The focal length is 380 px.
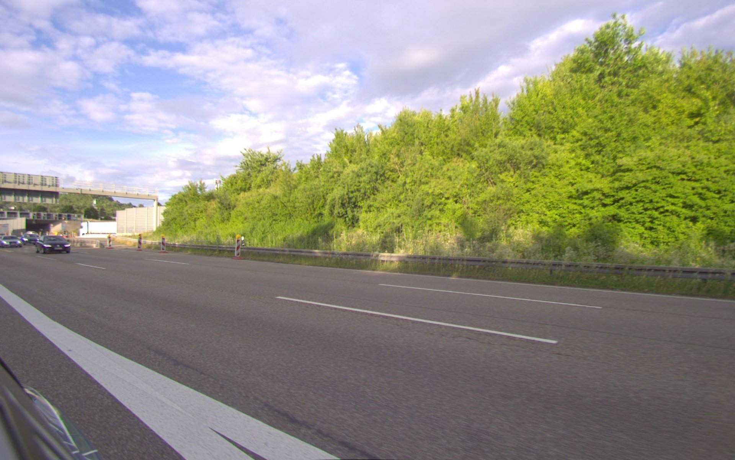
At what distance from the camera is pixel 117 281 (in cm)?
1189

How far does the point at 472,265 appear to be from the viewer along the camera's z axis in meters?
15.0

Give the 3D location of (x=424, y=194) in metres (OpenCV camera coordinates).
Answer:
(3.92, -2.10, 23.80)

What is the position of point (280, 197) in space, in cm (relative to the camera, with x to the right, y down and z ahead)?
(-678, -248, 3175)

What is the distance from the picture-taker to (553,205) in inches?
761

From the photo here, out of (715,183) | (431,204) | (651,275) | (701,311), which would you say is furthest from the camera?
(431,204)

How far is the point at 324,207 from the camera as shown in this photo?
94.7 feet

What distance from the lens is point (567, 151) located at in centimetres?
2140

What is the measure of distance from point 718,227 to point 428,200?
42.5ft

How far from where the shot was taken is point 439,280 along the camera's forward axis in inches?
512

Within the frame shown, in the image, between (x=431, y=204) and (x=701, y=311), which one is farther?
(x=431, y=204)

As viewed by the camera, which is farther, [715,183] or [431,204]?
[431,204]

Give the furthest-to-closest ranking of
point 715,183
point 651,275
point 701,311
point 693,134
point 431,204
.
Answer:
point 431,204
point 693,134
point 715,183
point 651,275
point 701,311

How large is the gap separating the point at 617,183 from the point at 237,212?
3199 cm

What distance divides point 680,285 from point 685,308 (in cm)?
341

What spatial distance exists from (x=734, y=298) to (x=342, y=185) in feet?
71.0

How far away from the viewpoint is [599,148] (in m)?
19.7

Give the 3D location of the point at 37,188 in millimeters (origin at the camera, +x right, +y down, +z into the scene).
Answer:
(-41844, -5119, 49273)

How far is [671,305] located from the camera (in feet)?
27.3

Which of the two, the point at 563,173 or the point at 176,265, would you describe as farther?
the point at 563,173

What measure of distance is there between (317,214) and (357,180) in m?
4.01

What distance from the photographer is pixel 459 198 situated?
897 inches

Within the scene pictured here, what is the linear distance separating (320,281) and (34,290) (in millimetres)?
7497
